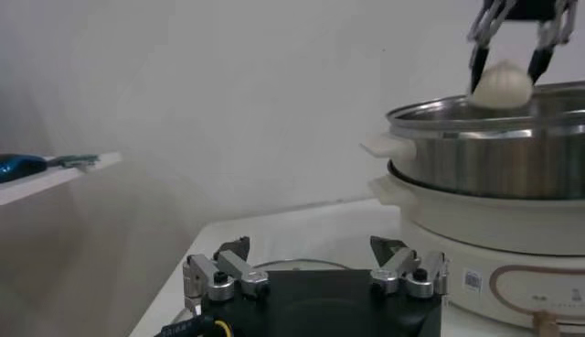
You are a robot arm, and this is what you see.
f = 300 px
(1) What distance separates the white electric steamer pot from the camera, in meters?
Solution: 0.263
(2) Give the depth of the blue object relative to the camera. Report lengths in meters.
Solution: 0.434
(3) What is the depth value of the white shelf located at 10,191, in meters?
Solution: 0.381
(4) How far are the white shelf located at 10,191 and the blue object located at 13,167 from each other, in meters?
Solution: 0.078
